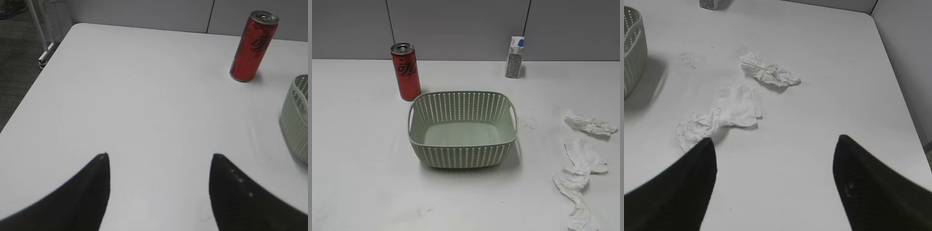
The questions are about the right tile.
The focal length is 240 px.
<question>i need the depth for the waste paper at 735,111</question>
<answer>roughly 38 cm</answer>
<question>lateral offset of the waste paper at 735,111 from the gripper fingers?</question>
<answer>6 cm to the left</answer>
